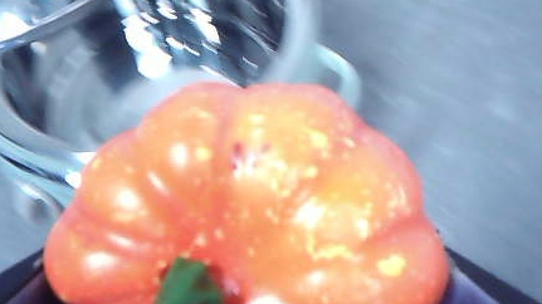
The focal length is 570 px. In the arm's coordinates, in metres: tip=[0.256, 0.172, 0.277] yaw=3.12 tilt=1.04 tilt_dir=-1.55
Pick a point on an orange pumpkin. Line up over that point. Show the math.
Orange pumpkin: at (264, 224)
Where the gripper would land: (247, 254)
Error right in the picture ≈ 0.005 m
Error up in the picture ≈ -0.018 m (as if seen from straight overhead; perspective puts the point's pixel above the landing spot)
Picture right, in the arm's axes = (cos(yaw), sin(yaw)) = (cos(3.12), sin(3.12)) = (-1.000, 0.022)
Picture up, in the arm's axes = (-sin(yaw), cos(yaw)) = (-0.022, -1.000)
Move = error right × picture right + error up × picture up = 0.005 × (-1.000, 0.022) + (-0.018) × (-0.022, -1.000) = (-0.005, 0.018) m
Goal = tip + move = (0.256, 0.172) + (-0.005, 0.018) = (0.251, 0.190) m
Distance to move = √((-0.005)² + 0.018²) = 0.019 m
Lined up to begin with (within 0.02 m)? 0.019 < 0.02, so yes
